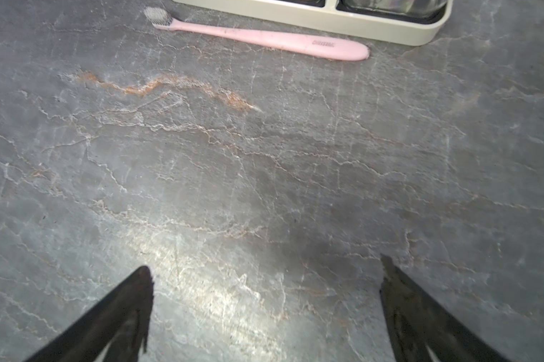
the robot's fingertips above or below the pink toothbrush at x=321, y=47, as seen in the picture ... below
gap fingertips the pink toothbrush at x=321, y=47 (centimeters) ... 15.3
